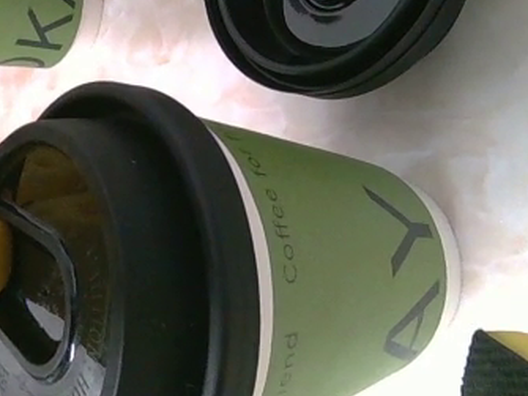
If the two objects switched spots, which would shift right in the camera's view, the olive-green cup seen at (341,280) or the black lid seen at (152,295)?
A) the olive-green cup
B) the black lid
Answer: B) the black lid
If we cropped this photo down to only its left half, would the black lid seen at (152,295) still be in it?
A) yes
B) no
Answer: A) yes
